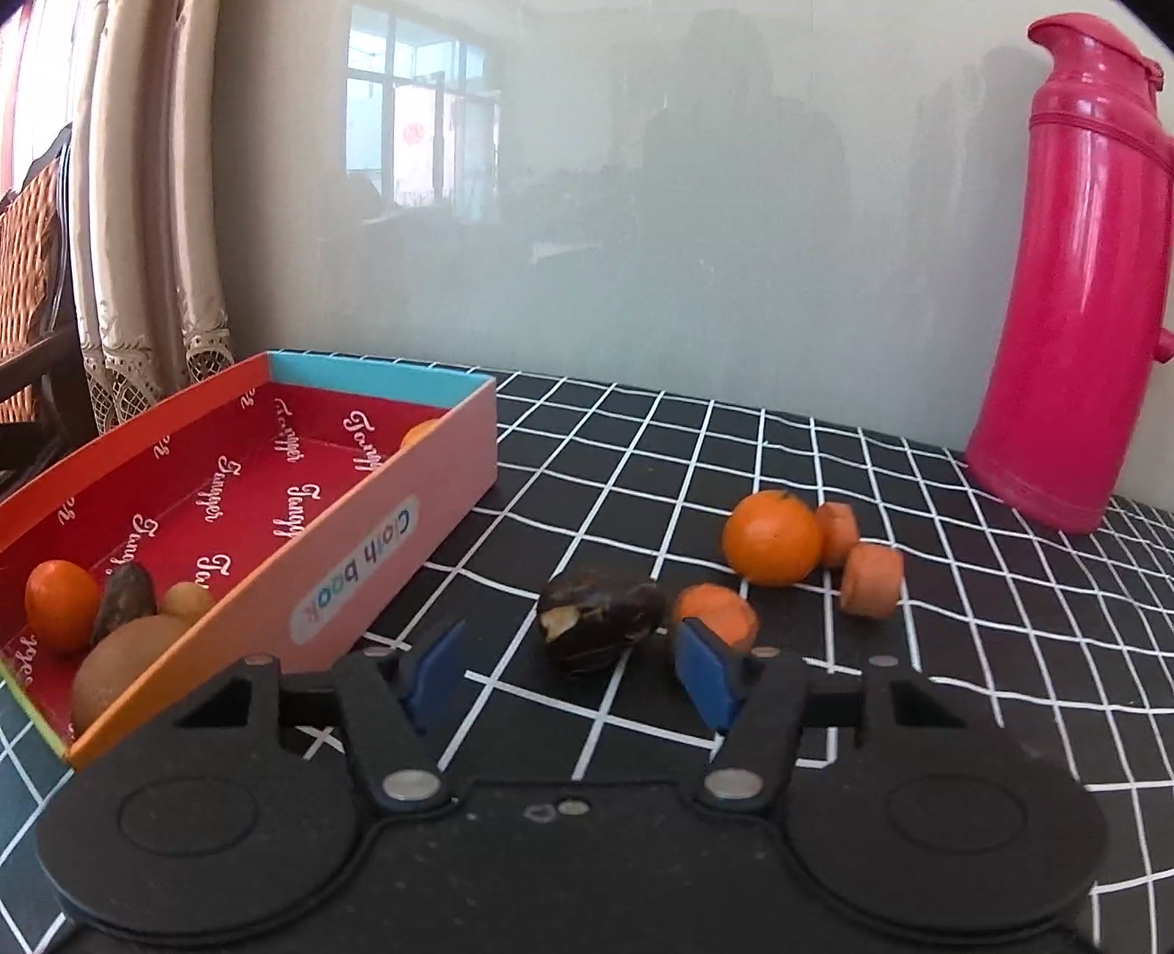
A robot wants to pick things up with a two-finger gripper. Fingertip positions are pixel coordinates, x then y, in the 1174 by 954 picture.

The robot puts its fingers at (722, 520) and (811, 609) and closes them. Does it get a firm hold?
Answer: Yes

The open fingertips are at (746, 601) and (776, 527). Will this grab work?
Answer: Yes

